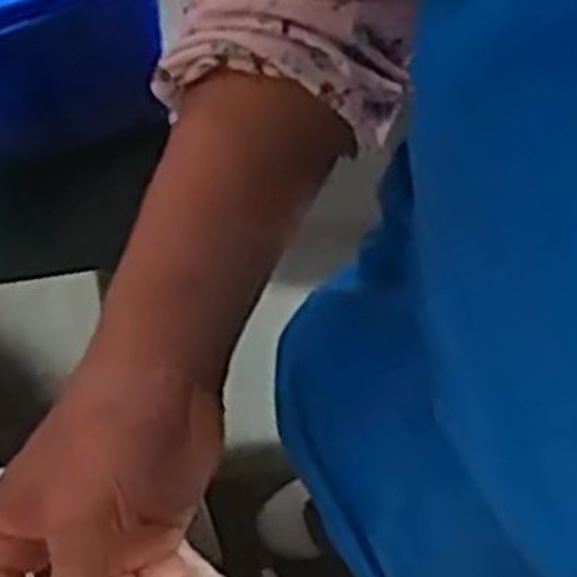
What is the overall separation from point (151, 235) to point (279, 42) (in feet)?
0.254

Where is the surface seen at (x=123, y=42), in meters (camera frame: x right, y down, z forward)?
(-0.082, -0.121, 0.549)

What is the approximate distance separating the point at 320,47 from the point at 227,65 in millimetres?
32

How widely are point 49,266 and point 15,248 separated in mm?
20

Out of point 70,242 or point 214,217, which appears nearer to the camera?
point 214,217

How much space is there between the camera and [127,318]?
365 millimetres

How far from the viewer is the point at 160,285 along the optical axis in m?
0.371

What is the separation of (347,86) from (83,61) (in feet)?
0.697

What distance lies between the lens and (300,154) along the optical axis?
40.0cm

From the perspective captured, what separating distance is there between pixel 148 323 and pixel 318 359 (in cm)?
14.7

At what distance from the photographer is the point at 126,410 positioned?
14.07 inches

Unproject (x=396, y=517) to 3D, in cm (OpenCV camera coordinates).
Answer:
(4.2, 8.9, 41.7)

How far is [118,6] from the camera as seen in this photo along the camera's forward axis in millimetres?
519

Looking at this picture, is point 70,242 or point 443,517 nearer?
point 443,517

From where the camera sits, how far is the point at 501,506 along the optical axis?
0.346m

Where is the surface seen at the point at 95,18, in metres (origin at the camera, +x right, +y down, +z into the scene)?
(-0.091, -0.126, 0.519)

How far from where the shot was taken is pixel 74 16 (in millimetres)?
511

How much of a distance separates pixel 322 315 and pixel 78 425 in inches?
7.05

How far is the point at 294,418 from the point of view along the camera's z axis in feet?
1.690

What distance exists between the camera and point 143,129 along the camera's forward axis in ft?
2.074
